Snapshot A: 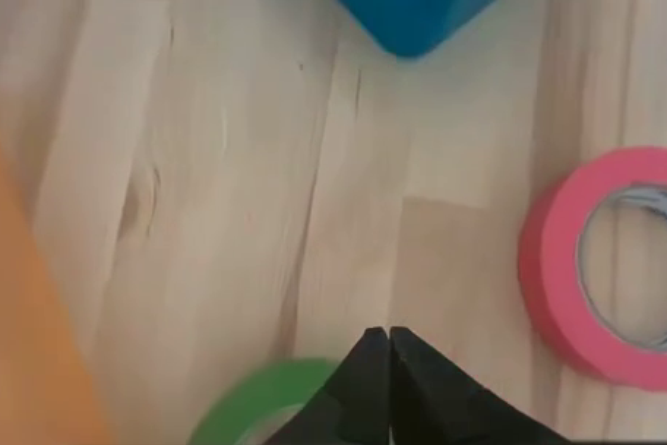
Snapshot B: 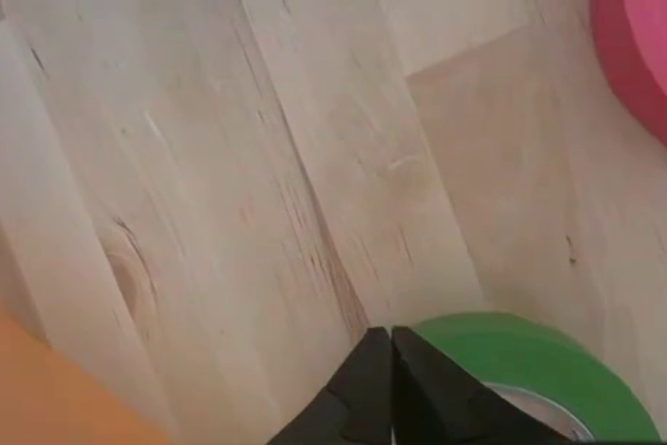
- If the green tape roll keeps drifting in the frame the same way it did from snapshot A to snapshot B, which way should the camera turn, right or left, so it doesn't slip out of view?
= right
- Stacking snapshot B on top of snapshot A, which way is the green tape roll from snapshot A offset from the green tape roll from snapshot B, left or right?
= left
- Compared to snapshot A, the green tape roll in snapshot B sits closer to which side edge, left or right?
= right
